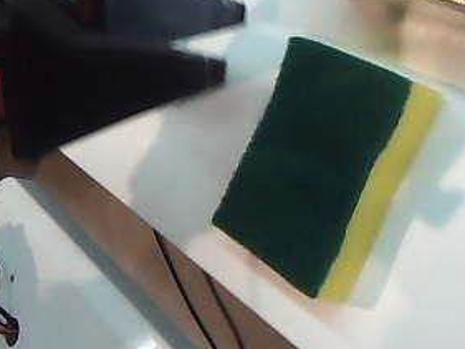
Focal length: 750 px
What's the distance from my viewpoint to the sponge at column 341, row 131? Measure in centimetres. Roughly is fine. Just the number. 33
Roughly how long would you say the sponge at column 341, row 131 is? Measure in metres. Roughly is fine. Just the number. 0.10
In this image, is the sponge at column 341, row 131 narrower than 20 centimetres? yes
